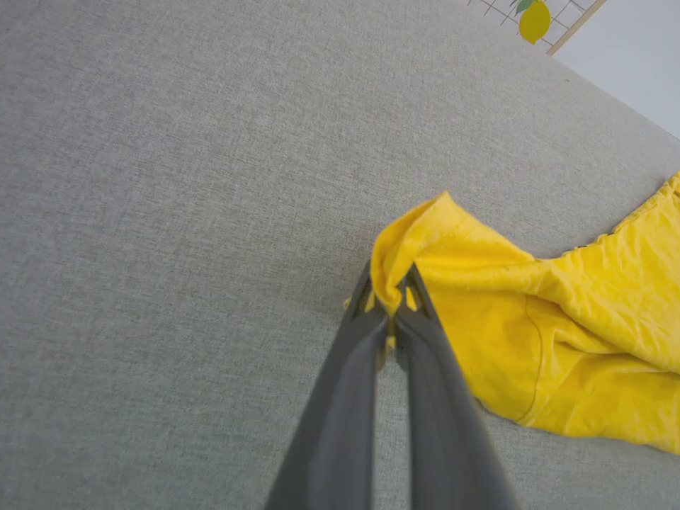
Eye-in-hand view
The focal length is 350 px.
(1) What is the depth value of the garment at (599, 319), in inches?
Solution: 7.6
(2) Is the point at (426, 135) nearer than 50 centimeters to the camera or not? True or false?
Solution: True.
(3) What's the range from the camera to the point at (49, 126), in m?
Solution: 0.168
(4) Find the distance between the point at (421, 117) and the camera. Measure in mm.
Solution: 246
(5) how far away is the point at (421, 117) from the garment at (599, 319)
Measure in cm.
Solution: 17.8
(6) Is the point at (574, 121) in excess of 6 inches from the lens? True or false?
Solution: True.
